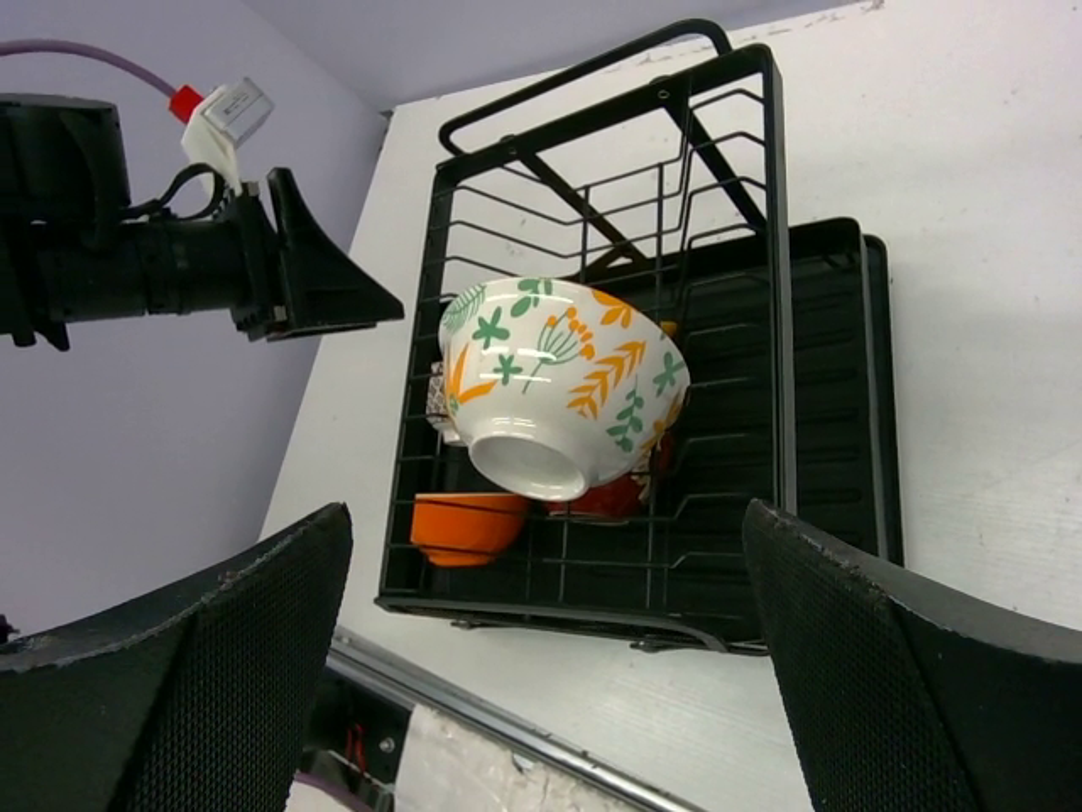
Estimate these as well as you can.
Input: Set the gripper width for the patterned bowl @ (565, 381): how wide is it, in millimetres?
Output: 101 mm
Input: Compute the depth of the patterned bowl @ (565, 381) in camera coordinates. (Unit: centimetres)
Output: 25.6 cm
